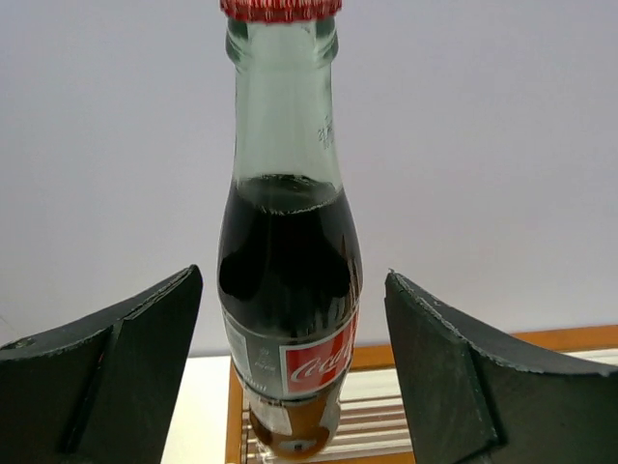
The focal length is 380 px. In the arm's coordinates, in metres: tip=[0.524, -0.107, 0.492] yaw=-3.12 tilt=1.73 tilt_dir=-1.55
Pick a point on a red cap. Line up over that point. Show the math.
Red cap: pixel (288, 14)
Where the gripper would land: (292, 279)
Offset right in the image ≈ -0.001 m
Offset up in the image ≈ -0.001 m
Image right, in the arm's axes = (cos(yaw), sin(yaw)) = (cos(-3.12), sin(-3.12)) = (-1.000, -0.022)
Image up, in the arm's axes = (-sin(yaw), cos(yaw)) = (0.022, -1.000)
Move = offset right × image right + offset up × image up = -0.001 × (-1.000, -0.022) + (-0.001) × (0.022, -1.000) = (0.001, 0.001) m
Target = tip + move = (0.524, -0.107) + (0.001, 0.001) = (0.525, -0.106) m
Distance to move = √(0.001² + 0.001²) = 0.001 m
Lined up already (within 0.02 m)? 0.001 < 0.02, so yes
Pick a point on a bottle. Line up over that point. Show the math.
Bottle: pixel (291, 270)
Where the gripper would land: (292, 279)
Offset right in the image ≈ 0.000 m
Offset up in the image ≈ -0.009 m (as if seen from straight overhead; perspective puts the point's pixel above the landing spot)
Image right, in the arm's axes = (cos(yaw), sin(yaw)) = (cos(-3.12), sin(-3.12)) = (-1.000, -0.022)
Image up, in the arm's axes = (-sin(yaw), cos(yaw)) = (0.022, -1.000)
Move = offset right × image right + offset up × image up = 0.000 × (-1.000, -0.022) + (-0.009) × (0.022, -1.000) = (0.000, 0.009) m
Target = tip + move = (0.524, -0.107) + (0.000, 0.009) = (0.524, -0.098) m
Distance to move = √(0.000² + 0.009²) = 0.009 m
Lined up already (within 0.02 m)? 0.009 < 0.02, so yes
